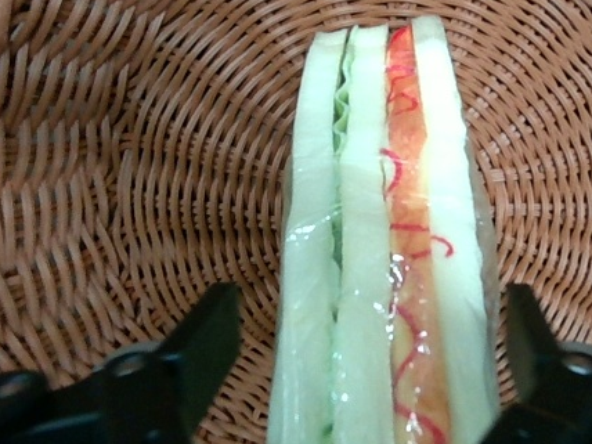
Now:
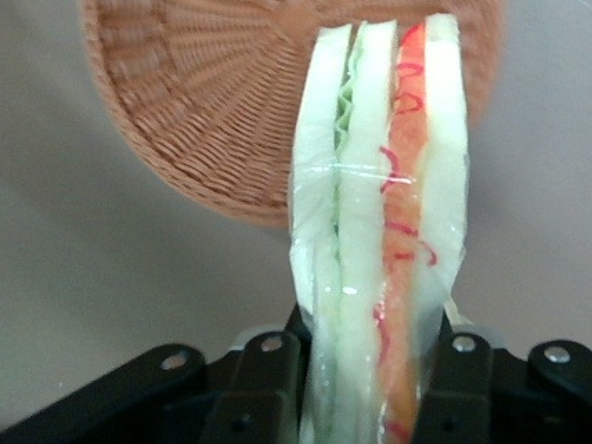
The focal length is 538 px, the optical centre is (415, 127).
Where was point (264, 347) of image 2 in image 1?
on the gripper
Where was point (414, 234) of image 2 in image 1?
moved
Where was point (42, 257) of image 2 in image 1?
out of view
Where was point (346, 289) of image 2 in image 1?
moved
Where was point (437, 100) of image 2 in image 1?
moved
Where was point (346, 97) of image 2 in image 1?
moved
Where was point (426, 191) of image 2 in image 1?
moved
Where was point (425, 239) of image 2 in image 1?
moved
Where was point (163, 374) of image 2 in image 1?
on the gripper
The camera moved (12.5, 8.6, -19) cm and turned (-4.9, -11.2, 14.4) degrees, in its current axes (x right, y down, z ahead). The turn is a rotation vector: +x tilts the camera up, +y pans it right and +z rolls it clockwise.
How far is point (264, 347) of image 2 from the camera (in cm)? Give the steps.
Same point in image 1: it moves with the camera, so can't triangulate
Depth ≈ 11.6 cm
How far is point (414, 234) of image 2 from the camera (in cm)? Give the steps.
Same point in image 1: it moved, so can't triangulate
Depth ≈ 13.0 cm
